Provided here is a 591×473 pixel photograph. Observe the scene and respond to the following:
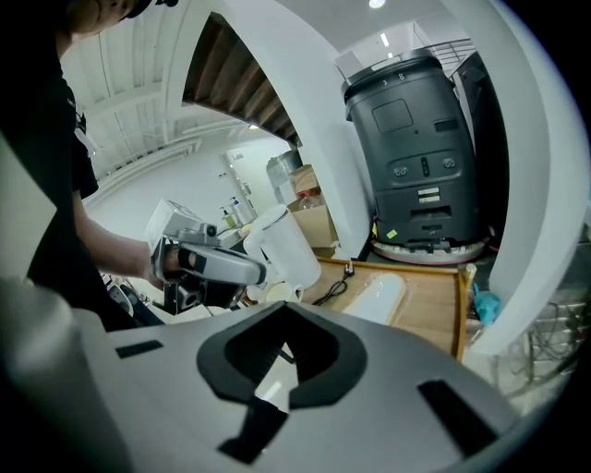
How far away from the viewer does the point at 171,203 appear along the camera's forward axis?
167 mm

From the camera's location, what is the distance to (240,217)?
90.8cm

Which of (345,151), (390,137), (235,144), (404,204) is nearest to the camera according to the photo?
(390,137)

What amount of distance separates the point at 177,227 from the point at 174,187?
3211 mm

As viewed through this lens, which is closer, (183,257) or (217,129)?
(183,257)

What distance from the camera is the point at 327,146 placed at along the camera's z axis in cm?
63.0

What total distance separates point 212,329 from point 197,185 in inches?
132.49

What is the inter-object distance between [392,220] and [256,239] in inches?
28.42

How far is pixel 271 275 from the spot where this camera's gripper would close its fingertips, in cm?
30.2

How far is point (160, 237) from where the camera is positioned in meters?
0.14

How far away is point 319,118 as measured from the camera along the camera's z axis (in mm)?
599

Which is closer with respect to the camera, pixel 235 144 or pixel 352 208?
pixel 352 208

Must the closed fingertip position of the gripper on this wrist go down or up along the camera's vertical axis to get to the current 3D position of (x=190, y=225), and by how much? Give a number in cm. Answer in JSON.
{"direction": "up", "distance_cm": 6.8}

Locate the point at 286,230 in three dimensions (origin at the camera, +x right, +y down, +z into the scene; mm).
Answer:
(-9, -15, 382)

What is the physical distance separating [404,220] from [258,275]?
796 millimetres

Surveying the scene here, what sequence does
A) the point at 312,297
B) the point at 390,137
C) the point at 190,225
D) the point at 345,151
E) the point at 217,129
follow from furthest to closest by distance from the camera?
the point at 217,129
the point at 345,151
the point at 390,137
the point at 312,297
the point at 190,225

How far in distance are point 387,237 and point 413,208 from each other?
0.778 ft

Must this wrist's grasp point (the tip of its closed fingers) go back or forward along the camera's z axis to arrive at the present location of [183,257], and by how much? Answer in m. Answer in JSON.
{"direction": "forward", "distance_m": 0.031}

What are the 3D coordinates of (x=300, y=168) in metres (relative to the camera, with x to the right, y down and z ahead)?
(0.100, -0.645, 1.255)

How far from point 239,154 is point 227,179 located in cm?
76.1

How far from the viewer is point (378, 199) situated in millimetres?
683

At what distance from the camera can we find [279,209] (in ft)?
1.33

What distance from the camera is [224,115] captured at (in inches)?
81.69

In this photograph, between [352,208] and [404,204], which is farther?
[352,208]

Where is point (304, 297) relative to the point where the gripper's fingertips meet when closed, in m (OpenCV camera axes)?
(0.052, 0.142, 0.318)

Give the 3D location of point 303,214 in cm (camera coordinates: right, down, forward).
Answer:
(8.9, -14.4, 92.9)

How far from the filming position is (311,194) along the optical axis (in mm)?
1287
